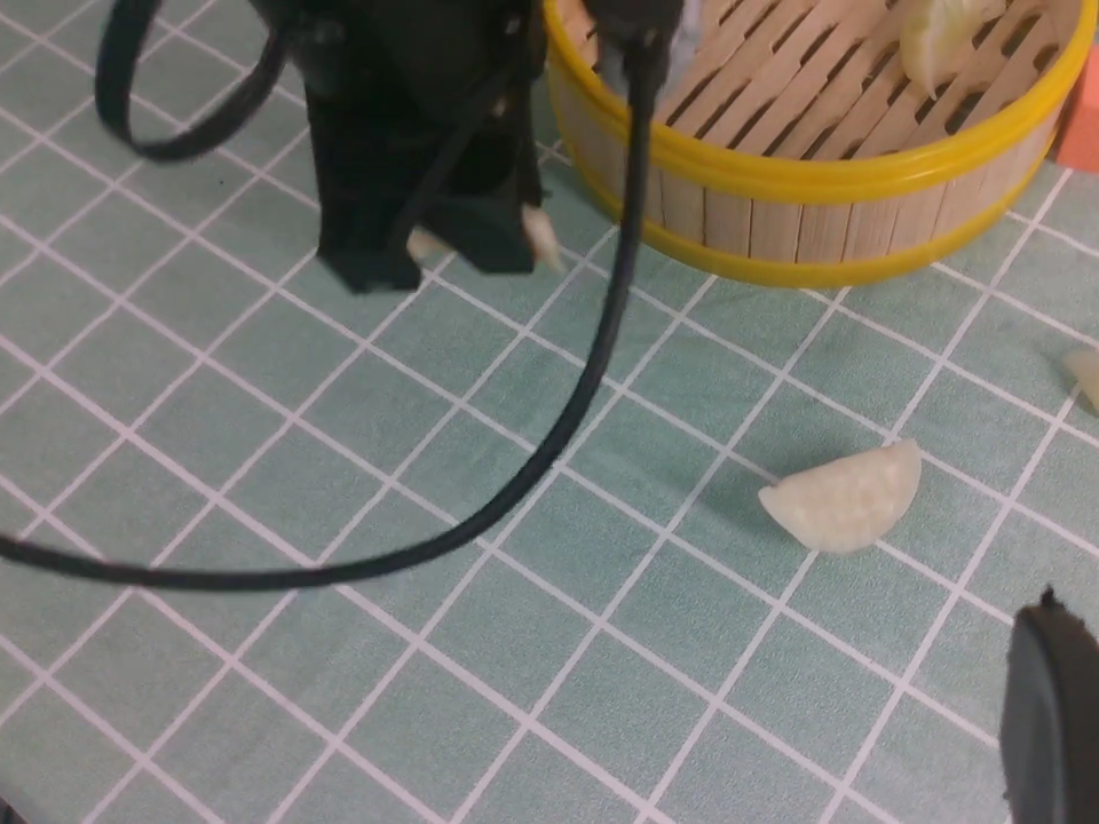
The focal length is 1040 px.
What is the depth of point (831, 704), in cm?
34.5
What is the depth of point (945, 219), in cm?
40.0
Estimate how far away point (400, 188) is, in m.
0.281
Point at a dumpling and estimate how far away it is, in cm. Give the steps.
Location: (838, 501)
Endpoints: (783, 526), (919, 480)
Apparent size = sqrt((919 - 783)^2 + (526 - 480)^2) = 144 px
True size: about 5.2 cm
Distance = focal length * true size / apparent size = 1040 * 5.2 / 144 = 37.6 cm
